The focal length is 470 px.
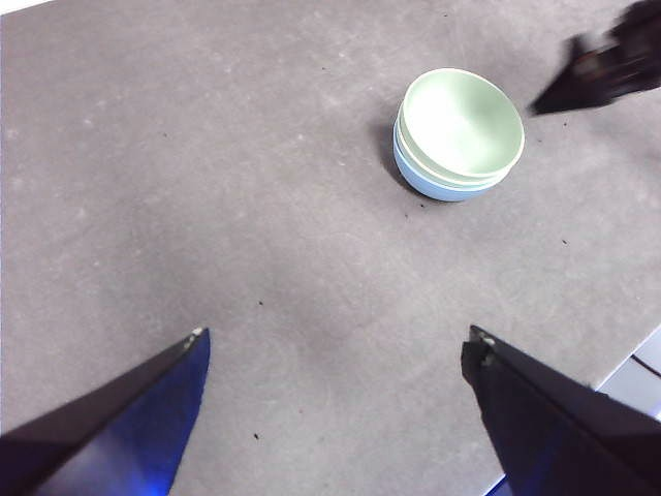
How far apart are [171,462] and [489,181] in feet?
1.532

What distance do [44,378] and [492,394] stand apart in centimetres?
43.1

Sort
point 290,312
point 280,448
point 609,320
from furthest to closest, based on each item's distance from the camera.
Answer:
point 609,320 > point 290,312 > point 280,448

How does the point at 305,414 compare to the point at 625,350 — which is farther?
the point at 625,350

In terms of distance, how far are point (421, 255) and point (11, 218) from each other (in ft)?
1.417

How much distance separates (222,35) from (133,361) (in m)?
0.457

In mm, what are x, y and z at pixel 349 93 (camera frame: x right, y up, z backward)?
(15, 207, -626)

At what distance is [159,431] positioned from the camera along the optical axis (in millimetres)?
100

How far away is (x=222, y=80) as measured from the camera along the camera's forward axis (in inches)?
24.11

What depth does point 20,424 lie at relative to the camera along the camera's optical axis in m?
0.396

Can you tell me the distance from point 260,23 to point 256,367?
0.495 metres

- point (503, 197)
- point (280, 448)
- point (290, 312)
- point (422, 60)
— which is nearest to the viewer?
point (280, 448)

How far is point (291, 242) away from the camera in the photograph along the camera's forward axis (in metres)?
0.506

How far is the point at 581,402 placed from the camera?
0.088 m

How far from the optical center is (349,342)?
460mm

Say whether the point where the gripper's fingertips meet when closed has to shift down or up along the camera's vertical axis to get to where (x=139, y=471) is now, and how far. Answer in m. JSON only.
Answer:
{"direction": "down", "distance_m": 0.017}

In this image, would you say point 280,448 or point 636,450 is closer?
point 636,450

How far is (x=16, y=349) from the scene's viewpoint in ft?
1.395

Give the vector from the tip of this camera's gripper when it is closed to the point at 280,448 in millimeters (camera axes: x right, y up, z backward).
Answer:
(-50, -147, -275)

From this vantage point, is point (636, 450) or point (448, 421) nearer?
point (636, 450)

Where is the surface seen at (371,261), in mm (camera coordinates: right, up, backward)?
(36, -14, -504)

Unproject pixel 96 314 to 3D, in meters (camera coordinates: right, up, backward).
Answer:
(-0.229, -0.063, -0.447)

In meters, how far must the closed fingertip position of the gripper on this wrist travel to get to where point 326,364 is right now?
0.326

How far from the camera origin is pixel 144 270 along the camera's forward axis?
0.474 m

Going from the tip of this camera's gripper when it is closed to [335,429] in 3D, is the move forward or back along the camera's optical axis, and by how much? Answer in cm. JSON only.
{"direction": "forward", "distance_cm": 28.7}

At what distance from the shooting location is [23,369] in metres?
0.418

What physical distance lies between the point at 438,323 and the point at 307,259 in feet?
0.496
